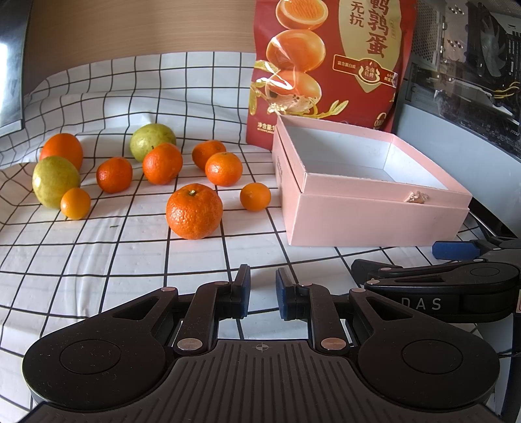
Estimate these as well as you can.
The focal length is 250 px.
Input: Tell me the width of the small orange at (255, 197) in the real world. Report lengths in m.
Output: 0.031 metres.
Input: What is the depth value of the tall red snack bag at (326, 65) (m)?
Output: 0.303 metres.
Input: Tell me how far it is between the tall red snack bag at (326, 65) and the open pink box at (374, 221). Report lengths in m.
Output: 0.251 metres.
